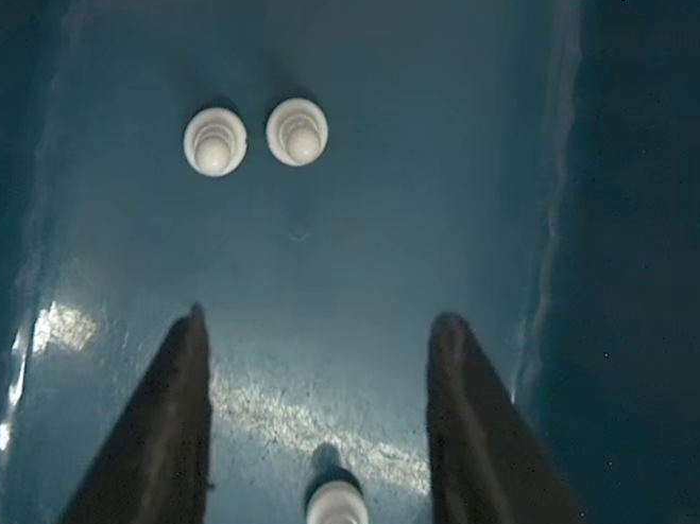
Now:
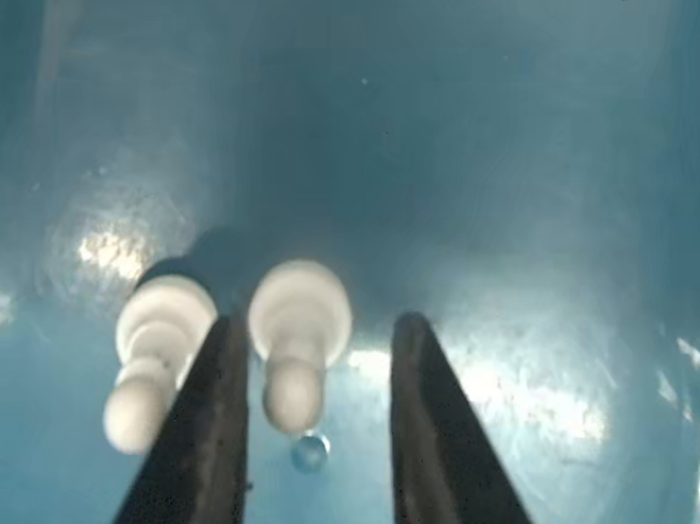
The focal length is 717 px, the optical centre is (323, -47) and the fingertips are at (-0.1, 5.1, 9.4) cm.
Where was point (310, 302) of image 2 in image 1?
[305, 123]
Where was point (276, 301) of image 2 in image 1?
[286, 116]
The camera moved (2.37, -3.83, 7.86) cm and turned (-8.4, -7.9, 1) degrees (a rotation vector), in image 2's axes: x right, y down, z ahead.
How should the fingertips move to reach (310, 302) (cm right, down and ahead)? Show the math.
Same point in image 1: (305, 123)
Lens distortion: small
Without the rotation = (305, 123) rotated by (8.4, 7.9, -1) degrees = (406, 15)
Disparity in y = 15 - 302 = -287 px
Pixels from centre = 15 - (-47) = 62 px
Depth = (focal length * move down - pixels from centre * move ahead) / disparity = (717 * (-3.83) - 62 * 7.86) / (-287) = (-2746.11 - 487.32) / (-287) = -3233.43 / (-287) = 11.3 cm
Right of the camera: about -0.2 cm
Down from the camera: about 5.2 cm
Offset = (right, down, depth) - fingertips = (-0.2, 5.2, 11.3) - (-0.1, 5.1, 9.4) = (-0.1, 0.1, 1.9) cm
Would closing now pinch that exact spot? no
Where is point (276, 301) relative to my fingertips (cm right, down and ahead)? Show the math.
Same point in image 1: (286, 116)
Lens distortion: small
Without the rotation = (286, 116) rotated by (8.4, 7.9, -1) degrees = (387, 8)
Disparity in y = 8 - 301 = -293 px
Pixels from centre = 8 - (-47) = 55 px
Depth = (focal length * move down - pixels from centre * move ahead) / disparity = (717 * (-3.83) - 55 * 7.86) / (-293) = (-2746.11 - 432.3) / (-293) = -3178.41 / (-293) = 10.8 cm
Right of the camera: about -0.7 cm
Down from the camera: about 5.0 cm
Offset = (right, down, depth) - fingertips = (-0.7, 5.0, 10.8) - (-0.1, 5.1, 9.4) = (-0.6, -0.1, 1.4) cm
Would closing now pinch that exact spot? maybe
